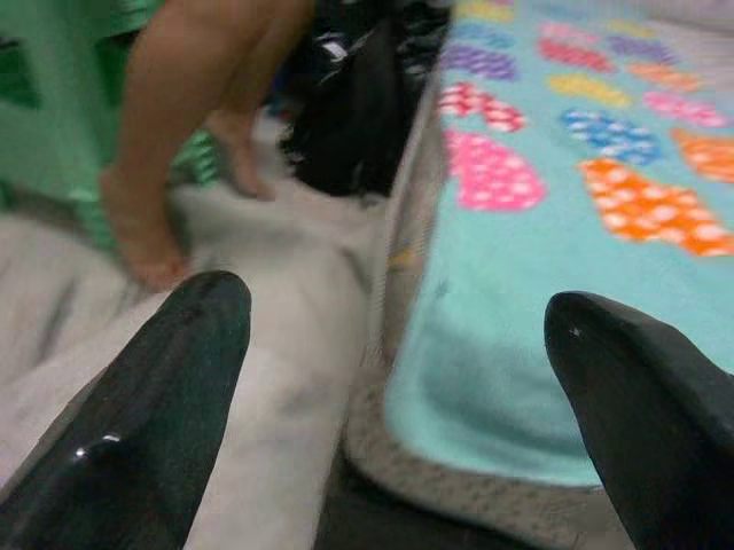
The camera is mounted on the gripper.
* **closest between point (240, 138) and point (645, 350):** point (645, 350)
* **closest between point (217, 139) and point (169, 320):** point (169, 320)
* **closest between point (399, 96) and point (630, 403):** point (630, 403)
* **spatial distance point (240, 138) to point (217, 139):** 5.8 cm
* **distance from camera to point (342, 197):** 111.3 cm
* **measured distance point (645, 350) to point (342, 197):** 106.6 cm
